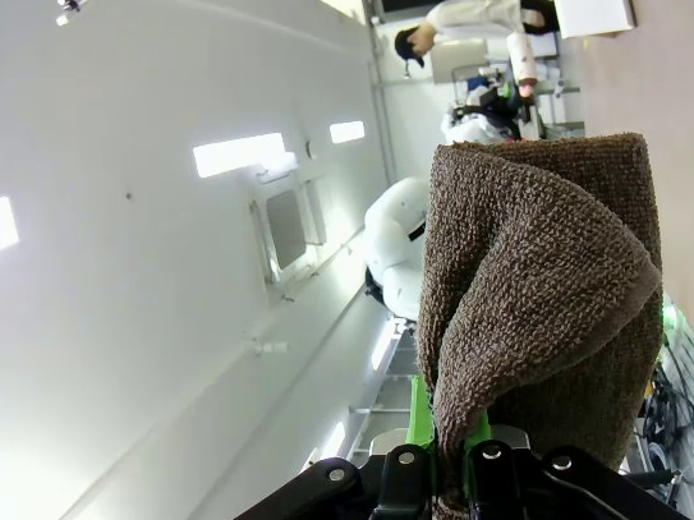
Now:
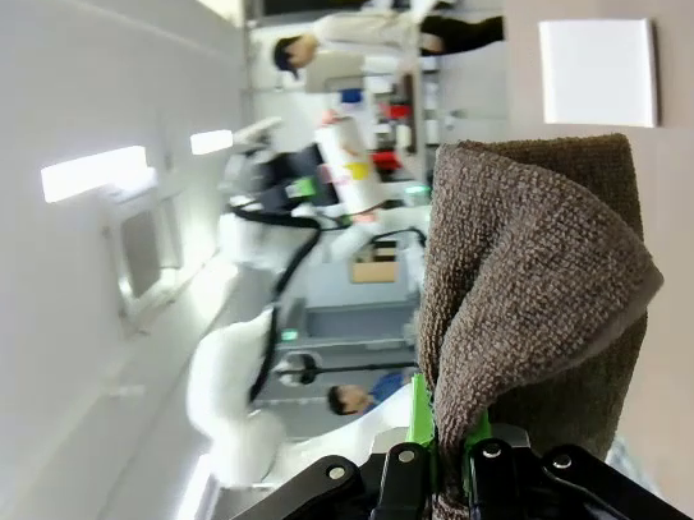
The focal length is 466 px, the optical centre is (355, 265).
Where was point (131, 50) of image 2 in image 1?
[264, 47]
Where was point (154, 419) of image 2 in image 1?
[293, 381]
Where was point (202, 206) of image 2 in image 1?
[342, 190]
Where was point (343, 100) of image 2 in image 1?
[470, 87]
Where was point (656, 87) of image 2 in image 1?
out of view
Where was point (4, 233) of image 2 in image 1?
[160, 203]
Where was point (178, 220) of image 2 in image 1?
[320, 202]
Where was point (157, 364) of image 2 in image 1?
[299, 331]
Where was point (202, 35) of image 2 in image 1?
[329, 32]
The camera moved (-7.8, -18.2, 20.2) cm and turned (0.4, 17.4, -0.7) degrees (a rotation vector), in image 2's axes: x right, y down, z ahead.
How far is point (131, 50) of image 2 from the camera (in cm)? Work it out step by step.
Match in image 1: (264, 47)
Lens distortion: too large to triangulate
Estimated depth: about 278.0 cm
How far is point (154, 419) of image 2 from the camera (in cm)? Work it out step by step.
Match in image 1: (293, 381)
Lens distortion: too large to triangulate
Estimated depth: about 287.8 cm
